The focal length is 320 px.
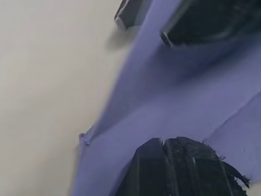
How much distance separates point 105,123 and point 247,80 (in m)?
0.05

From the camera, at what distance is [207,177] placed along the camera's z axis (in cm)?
6.6

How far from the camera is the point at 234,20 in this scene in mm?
86

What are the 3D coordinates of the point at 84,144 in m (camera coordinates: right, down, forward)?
(-0.013, 0.014, 0.091)

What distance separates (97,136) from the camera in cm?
9.1

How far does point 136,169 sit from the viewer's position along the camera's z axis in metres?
0.07

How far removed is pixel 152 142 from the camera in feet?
0.26

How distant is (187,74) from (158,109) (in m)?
0.02

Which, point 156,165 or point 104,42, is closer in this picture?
point 156,165

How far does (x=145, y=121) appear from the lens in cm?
9.6

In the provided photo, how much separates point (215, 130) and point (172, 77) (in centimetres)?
2.2

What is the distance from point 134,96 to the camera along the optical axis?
0.324 feet

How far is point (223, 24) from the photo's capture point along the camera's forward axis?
86 millimetres

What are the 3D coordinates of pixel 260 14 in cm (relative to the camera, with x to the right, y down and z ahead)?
(3.6, -2.3, 8.7)

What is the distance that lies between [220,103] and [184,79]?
0.01m

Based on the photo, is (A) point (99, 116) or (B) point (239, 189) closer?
(B) point (239, 189)

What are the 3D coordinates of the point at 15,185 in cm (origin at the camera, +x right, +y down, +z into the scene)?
(-3.3, 2.5, 9.0)

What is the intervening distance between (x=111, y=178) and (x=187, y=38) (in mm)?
43

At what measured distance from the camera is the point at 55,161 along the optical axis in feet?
0.31

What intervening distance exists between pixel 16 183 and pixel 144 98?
4.6cm
